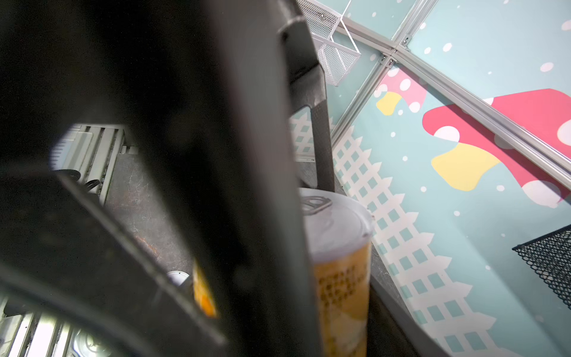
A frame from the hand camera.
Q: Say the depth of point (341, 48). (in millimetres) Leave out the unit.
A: 404
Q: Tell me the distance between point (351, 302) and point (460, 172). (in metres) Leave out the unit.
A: 0.592
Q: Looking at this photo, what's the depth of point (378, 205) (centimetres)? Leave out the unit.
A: 67.3
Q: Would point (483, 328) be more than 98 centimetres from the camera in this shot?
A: no
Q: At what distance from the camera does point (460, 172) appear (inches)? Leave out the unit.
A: 19.1
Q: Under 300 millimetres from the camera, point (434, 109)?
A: no
